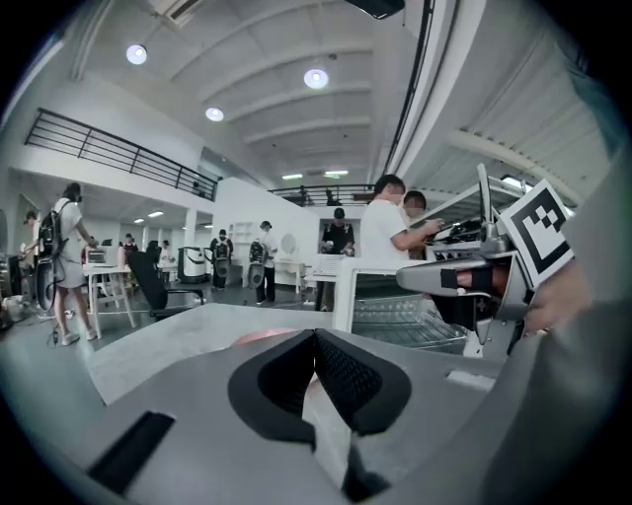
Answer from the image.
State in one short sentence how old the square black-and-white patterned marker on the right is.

The marker's age can't be told from the photo.

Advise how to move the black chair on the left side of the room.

Hold its backrest and move it gently.

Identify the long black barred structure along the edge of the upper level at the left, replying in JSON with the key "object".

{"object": "railing"}

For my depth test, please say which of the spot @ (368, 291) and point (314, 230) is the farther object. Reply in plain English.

Point (314, 230) is farther.

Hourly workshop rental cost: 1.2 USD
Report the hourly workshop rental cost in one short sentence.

The hourly workshop rental cost is 1.2 USD.

